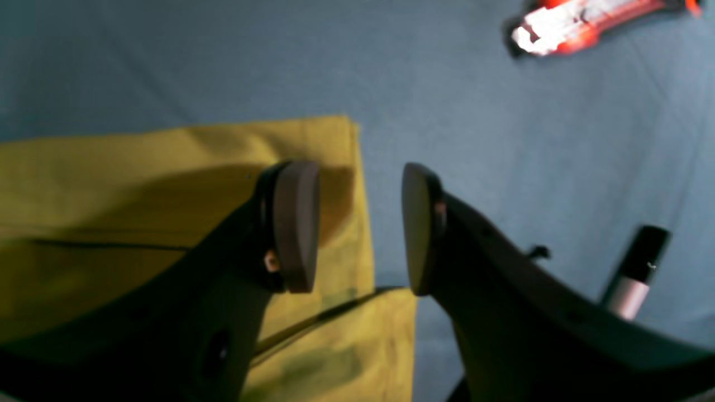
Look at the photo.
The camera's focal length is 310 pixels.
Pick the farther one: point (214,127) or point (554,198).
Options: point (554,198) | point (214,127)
point (554,198)
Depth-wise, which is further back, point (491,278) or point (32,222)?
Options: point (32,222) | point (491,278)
point (32,222)
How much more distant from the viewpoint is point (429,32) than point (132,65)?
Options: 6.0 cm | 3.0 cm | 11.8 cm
3.0 cm
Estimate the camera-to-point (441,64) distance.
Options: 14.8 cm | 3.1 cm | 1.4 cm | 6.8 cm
14.8 cm
